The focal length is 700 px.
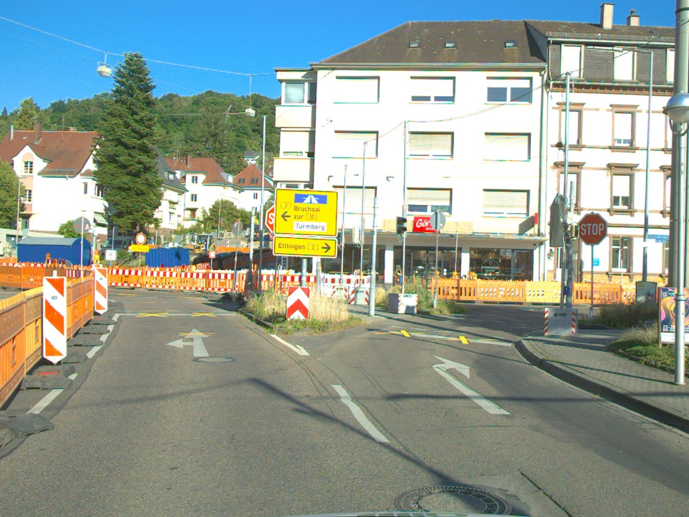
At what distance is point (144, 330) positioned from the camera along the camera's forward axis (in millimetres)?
16647

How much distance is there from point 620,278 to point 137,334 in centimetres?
2954

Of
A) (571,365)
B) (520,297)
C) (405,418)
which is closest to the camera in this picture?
(405,418)

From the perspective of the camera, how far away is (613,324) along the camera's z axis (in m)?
19.3

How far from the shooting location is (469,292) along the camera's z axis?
32.0 metres

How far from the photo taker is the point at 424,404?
323 inches

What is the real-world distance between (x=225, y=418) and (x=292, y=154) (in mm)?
34174

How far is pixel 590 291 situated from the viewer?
31.6m

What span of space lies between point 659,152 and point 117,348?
1322 inches

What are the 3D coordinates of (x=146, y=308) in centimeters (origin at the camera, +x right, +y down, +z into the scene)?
(-655, 159, 2334)

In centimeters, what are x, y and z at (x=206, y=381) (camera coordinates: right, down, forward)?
(-188, 158, 954)

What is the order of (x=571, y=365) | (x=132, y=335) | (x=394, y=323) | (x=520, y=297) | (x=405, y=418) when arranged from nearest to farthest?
(x=405, y=418) → (x=571, y=365) → (x=132, y=335) → (x=394, y=323) → (x=520, y=297)

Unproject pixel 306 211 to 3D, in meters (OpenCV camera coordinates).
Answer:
(-1.02, -1.20, 18.74)

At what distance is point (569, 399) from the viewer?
8.78 meters

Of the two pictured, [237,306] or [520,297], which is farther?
[520,297]

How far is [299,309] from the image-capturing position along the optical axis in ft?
53.6

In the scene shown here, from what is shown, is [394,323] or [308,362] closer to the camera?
[308,362]

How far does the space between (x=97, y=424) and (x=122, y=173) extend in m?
77.4

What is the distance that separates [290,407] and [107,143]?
7909 cm

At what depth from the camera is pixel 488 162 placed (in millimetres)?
37993

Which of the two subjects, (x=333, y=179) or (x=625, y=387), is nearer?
(x=625, y=387)

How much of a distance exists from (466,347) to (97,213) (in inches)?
2902

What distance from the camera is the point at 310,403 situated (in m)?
8.19
